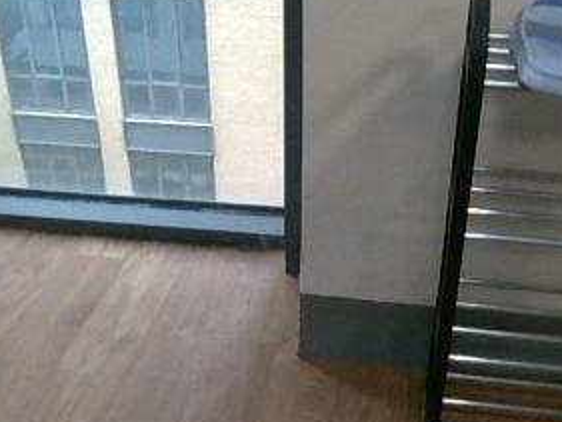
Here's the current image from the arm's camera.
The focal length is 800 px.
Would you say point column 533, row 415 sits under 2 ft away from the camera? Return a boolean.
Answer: false
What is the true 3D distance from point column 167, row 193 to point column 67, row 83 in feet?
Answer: 0.9 ft
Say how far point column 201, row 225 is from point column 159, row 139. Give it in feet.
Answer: 0.6 ft
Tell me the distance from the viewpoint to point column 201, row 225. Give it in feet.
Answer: 5.0 ft
